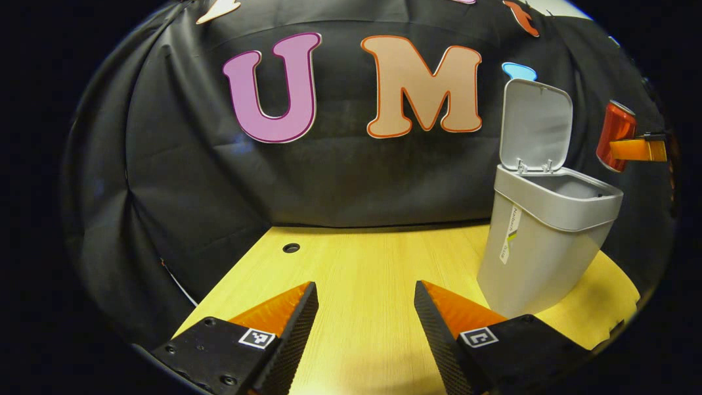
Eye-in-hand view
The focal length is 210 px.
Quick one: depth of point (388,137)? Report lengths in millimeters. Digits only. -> 476
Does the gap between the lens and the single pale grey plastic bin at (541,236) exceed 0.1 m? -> Yes
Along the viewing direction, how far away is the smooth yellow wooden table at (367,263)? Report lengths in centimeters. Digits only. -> 47.2
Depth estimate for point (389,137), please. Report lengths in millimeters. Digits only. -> 478
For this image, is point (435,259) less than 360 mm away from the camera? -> No
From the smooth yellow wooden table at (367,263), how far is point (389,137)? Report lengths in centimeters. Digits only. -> 34.3
